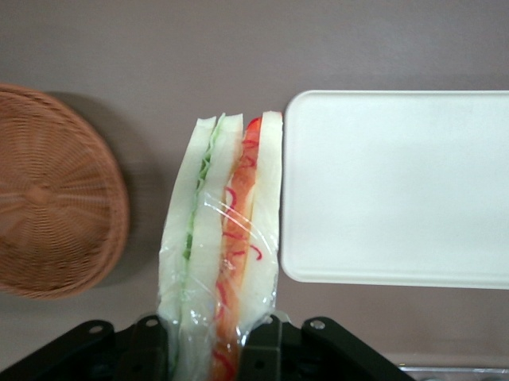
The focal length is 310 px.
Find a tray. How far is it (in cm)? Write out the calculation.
Position in the image: (398, 186)
Opposite edges: (394, 91), (394, 285)
Span in pixels = 285 − 91 = 194 px
Actual span ≈ 27.3 cm
Depth = focal length × actual span ÷ span in pixels = 310 × 27.3 ÷ 194 = 43.6 cm
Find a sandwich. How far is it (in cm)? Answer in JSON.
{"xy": [227, 247], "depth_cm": 12.1}
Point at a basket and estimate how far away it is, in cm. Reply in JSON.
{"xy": [50, 194], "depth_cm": 44.3}
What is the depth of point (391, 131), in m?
0.399
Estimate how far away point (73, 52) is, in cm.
40.5
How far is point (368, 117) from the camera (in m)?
0.397
